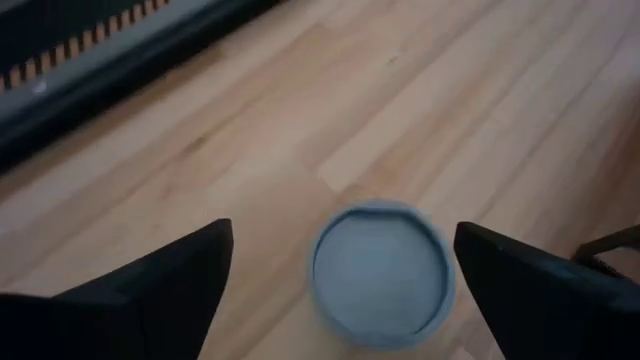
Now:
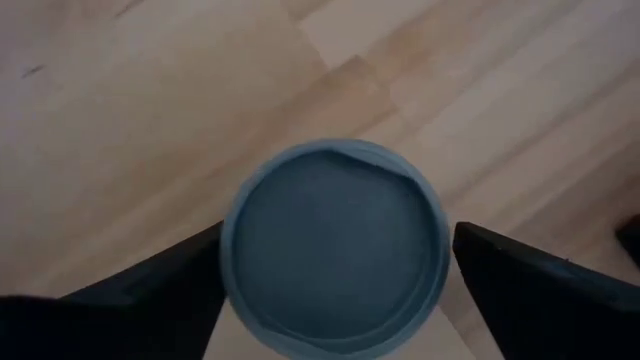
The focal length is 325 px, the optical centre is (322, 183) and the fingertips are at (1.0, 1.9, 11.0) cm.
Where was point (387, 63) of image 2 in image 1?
[373, 183]
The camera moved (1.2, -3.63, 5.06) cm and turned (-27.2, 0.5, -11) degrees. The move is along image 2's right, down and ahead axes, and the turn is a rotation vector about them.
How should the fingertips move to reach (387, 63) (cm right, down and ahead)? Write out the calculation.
Same point in image 1: (373, 183)
Lens distortion: small
Corrected for the turn = (373, 183) rotated by (27.2, -0.5, 11) degrees = (391, 29)
Parallax in y = 29 − 63 = -34 px
Pixels from centre = 29 − 183 = -154 px
Depth = (focal length × move down − pixels from centre × move ahead) / parallax = (325 × (-3.63) − (-154) × 5.06) / (-34) = (-1179.75 − (-779.24)) / (-34) = -400.51 / (-34) = 11.8 cm
Right of the camera = (x − centre x) × depth / focal length = (387 − 322) × 11.8 / 325 = 2.4 cm
Down from the camera = (y − centre y) × depth / focal length = (63 − 183) × 11.8 / 325 = -4.4 cm
From the fingertips = (right, down, depth) − fingertips = (2.4, -4.4, 11.8) − (1.0, 1.9, 11.0) = (1.4, -6.3, 0.8) cm
Between the fingers? no
